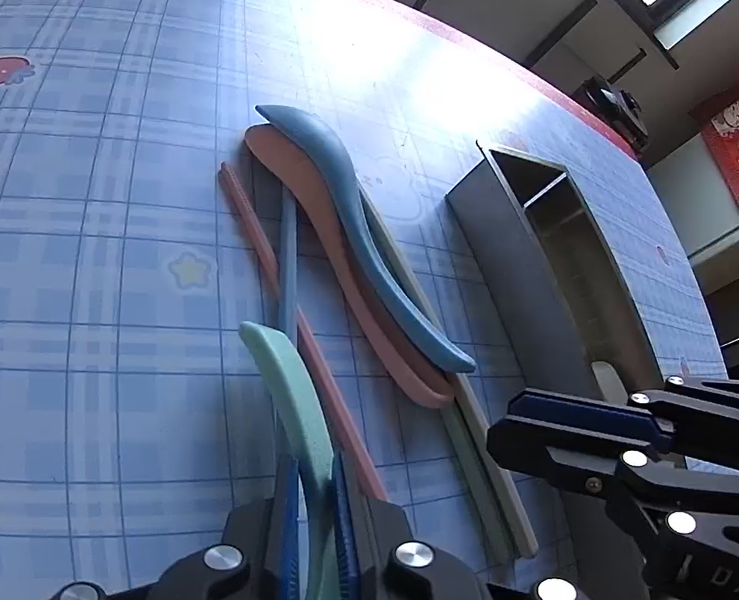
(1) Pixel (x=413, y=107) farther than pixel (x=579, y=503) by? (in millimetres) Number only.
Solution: 94
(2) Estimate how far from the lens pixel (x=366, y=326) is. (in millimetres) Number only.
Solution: 178
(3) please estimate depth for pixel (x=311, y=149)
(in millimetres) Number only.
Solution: 182
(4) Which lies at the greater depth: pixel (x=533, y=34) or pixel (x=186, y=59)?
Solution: pixel (x=533, y=34)
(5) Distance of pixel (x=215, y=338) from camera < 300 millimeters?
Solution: yes
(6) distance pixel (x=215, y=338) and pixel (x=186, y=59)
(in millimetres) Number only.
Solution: 158
